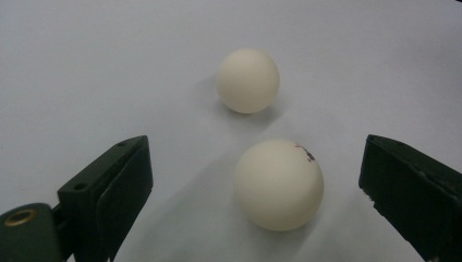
Q: How broad is the white ball located at x=278, y=178?
A: 0.036 m.
Q: Tell me the distance from the viewpoint to the white ball located at x=278, y=178.
A: 0.088 m.
